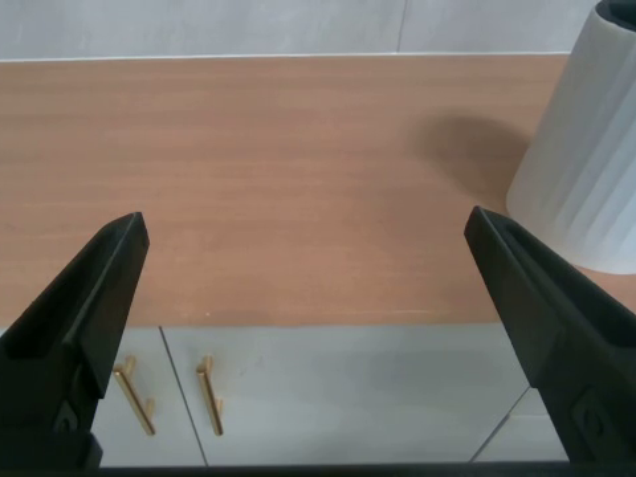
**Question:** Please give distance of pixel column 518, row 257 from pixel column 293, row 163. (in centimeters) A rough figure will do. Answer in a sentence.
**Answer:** The vector from pixel column 518, row 257 to pixel column 293, row 163 has a length of 45 centimeters.

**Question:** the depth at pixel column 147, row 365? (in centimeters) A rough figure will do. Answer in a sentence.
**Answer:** Pixel column 147, row 365 has a depth from the camera of 41 centimeters.

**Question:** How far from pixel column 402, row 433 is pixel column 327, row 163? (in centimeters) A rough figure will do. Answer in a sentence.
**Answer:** As the crow flies, pixel column 327, row 163 to pixel column 402, row 433 is 40 centimeters.

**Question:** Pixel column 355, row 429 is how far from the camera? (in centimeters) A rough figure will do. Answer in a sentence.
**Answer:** The depth at pixel column 355, row 429 is 59 centimeters.

